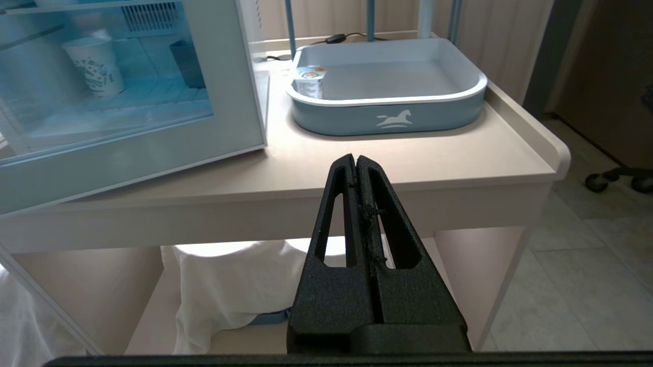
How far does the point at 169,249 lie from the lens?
77.1 cm

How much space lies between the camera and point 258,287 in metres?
0.729

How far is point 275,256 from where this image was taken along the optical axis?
699mm

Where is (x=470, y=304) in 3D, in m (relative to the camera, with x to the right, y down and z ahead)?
(0.322, 0.272, 0.737)

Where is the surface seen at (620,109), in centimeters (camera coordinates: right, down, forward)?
(158.6, -39.7, 177.1)

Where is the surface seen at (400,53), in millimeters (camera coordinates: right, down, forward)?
(174, -307, 784)

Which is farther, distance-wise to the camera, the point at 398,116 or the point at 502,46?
the point at 502,46

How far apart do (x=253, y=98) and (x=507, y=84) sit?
0.946m

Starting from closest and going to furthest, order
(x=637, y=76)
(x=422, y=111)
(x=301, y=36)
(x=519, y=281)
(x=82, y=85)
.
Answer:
(x=422, y=111) → (x=82, y=85) → (x=301, y=36) → (x=519, y=281) → (x=637, y=76)

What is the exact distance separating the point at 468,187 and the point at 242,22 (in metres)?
0.356

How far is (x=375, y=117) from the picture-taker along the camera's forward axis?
51.8 centimetres

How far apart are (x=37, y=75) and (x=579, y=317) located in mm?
1644

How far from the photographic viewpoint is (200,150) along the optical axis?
0.481 metres

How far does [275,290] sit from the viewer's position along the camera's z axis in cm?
72.8

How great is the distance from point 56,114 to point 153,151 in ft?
0.724

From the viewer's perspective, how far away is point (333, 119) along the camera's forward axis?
525 mm

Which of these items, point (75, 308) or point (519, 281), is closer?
point (75, 308)

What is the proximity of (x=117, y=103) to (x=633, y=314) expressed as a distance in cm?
169.5

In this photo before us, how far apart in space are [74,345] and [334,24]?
3.480ft

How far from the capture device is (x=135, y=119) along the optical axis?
0.515 metres

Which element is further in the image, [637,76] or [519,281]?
[637,76]

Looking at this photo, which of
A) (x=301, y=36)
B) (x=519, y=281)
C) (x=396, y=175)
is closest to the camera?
(x=396, y=175)

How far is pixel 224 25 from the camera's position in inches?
15.54
